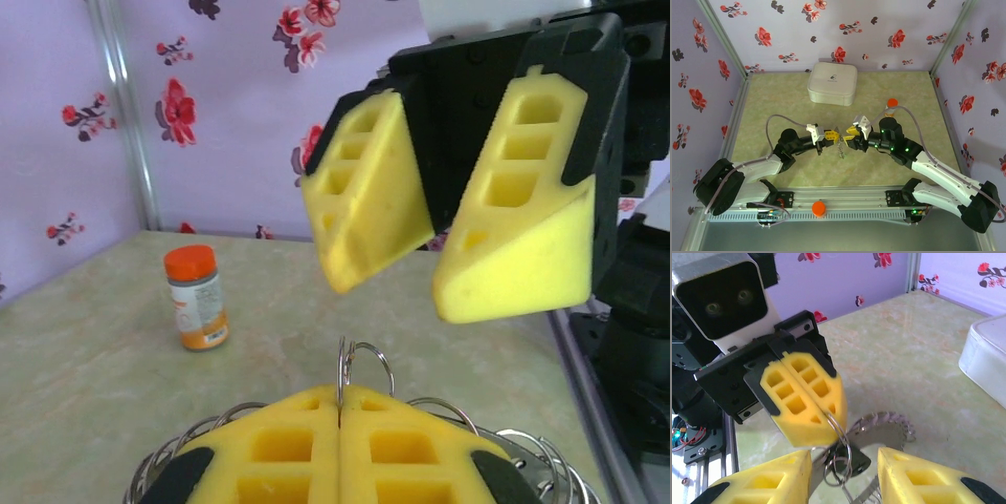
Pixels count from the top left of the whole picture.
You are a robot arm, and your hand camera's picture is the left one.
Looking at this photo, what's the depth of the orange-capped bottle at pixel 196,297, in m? The orange-capped bottle at pixel 196,297 sits about 0.43 m away.
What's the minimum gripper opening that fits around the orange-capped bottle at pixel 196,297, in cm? Roughly 5 cm.
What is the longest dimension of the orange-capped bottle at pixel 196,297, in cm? I'd put the orange-capped bottle at pixel 196,297 at 11 cm.
